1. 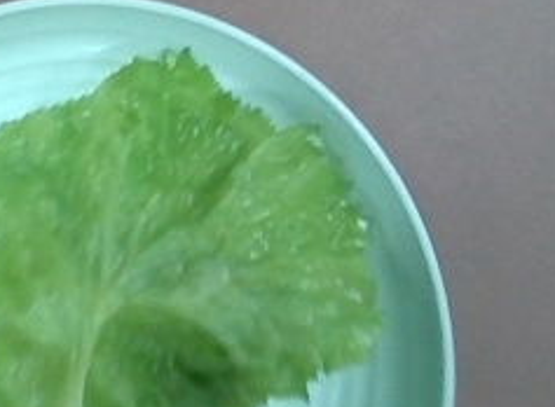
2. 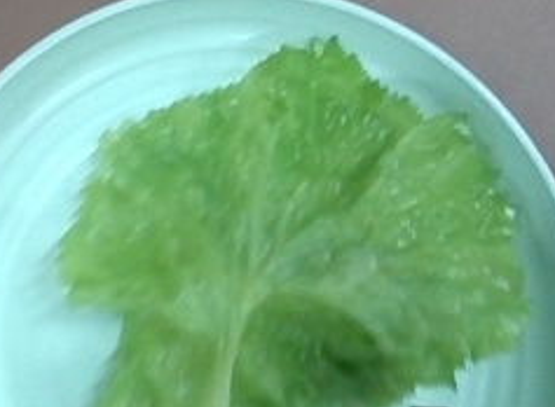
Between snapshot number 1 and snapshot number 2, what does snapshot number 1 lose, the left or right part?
left
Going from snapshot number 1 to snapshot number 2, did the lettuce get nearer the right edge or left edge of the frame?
right edge
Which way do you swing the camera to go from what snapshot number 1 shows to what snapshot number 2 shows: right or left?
left
